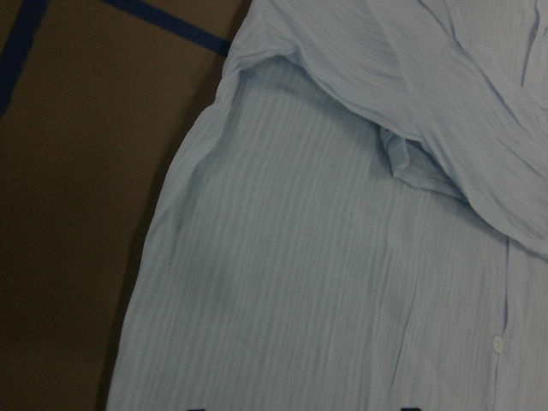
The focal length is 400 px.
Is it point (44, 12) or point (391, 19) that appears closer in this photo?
point (44, 12)

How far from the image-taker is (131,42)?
202 mm

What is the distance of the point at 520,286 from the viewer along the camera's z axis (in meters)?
0.316

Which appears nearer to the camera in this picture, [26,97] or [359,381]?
[26,97]

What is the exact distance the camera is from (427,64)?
29.8cm

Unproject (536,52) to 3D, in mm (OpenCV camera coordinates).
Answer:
(243, -144, 368)

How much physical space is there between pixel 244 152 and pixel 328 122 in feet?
0.205

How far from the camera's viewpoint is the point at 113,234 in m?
0.187

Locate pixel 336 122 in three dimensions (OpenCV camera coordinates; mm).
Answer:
(40, -54, 254)

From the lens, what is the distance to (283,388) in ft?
0.707

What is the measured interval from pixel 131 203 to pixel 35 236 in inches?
1.67

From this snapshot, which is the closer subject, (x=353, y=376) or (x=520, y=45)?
(x=353, y=376)

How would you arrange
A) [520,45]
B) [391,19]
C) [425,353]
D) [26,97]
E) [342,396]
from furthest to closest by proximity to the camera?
[520,45] > [391,19] > [425,353] > [342,396] > [26,97]

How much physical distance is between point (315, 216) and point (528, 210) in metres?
0.205

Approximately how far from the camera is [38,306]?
6.69 inches

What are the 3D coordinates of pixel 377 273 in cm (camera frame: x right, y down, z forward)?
(6.5, 4.2, 25.3)

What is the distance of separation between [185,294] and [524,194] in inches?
11.27

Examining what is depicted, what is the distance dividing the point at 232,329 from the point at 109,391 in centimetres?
6.3

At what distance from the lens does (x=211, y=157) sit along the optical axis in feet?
0.700

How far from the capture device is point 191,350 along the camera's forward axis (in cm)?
19.6

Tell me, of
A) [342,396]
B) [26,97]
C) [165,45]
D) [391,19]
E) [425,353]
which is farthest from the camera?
[391,19]

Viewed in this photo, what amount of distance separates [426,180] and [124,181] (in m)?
0.202

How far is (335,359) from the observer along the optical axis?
0.761ft
